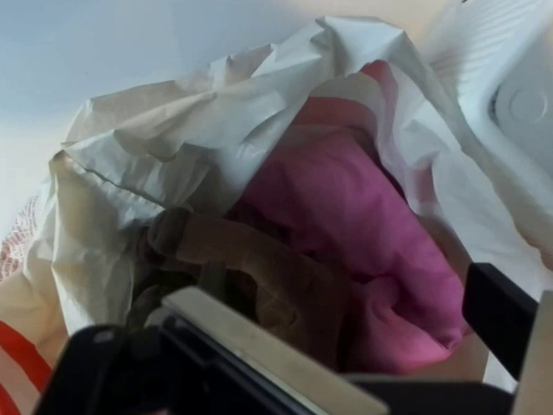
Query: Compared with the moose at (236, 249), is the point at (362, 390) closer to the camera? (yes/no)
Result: yes
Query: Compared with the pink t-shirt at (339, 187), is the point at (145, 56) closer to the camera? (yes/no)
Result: no
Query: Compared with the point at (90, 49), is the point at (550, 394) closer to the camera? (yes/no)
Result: yes
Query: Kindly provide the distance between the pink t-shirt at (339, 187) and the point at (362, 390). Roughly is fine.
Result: 17 centimeters
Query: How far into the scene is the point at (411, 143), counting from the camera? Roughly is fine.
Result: 23 centimeters
